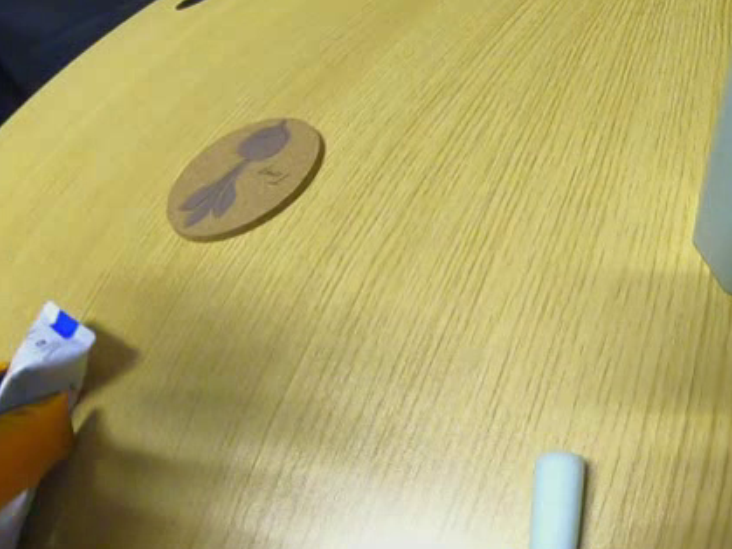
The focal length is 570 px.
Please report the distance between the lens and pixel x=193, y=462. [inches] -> 7.2 in
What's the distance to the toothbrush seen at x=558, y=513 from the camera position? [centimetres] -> 12.6 cm
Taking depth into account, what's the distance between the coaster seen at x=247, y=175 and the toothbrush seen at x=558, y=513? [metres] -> 0.212 m
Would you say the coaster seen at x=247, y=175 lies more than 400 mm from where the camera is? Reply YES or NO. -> NO
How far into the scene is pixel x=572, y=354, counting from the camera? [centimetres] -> 15.9 cm
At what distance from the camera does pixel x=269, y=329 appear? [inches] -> 8.0 in
